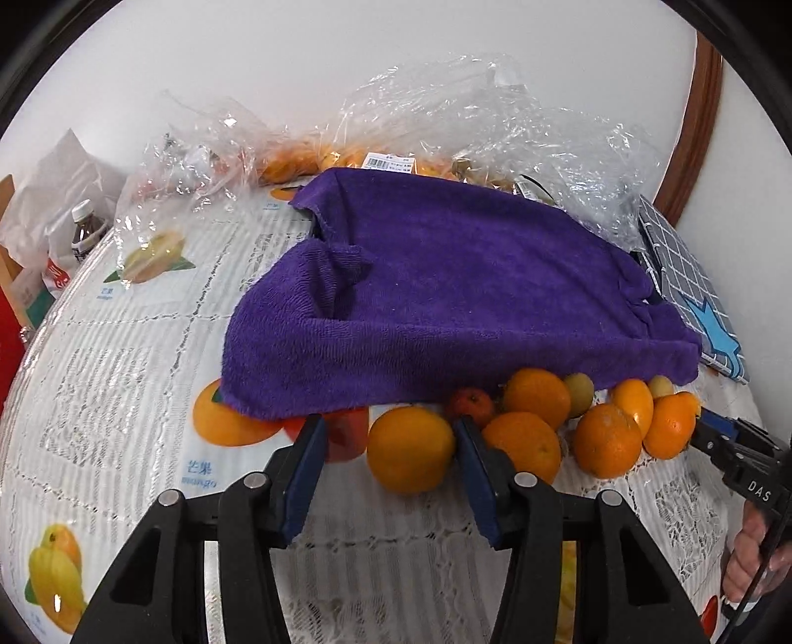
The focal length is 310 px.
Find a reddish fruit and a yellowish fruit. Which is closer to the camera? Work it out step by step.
Reddish fruit: at (469, 401), depth ≈ 13.1 cm
Yellowish fruit: at (411, 441), depth ≈ 10.4 cm
Depths: 10.4 < 13.1
Closer to the camera: yellowish fruit
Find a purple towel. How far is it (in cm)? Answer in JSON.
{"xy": [430, 287], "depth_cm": 19.9}
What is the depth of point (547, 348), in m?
0.136
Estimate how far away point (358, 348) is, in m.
0.121
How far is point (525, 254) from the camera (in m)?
0.258
